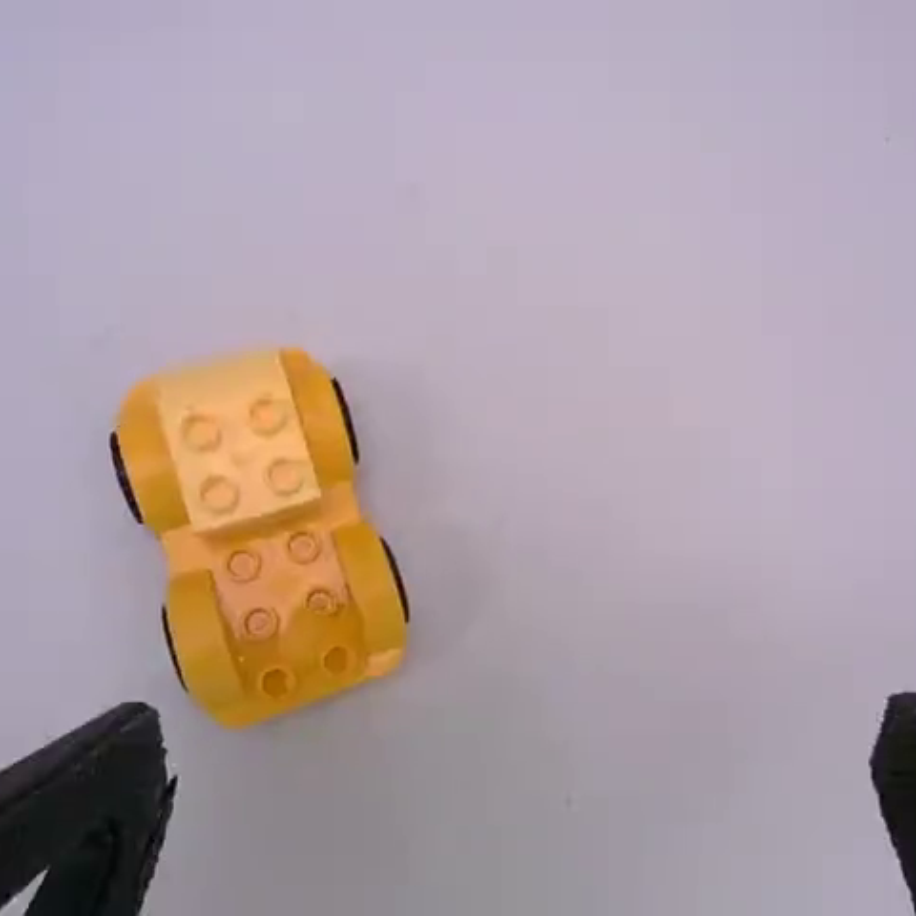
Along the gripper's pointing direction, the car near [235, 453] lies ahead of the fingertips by 9.6 centimeters.
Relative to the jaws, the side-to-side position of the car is 7.1 centimeters left.
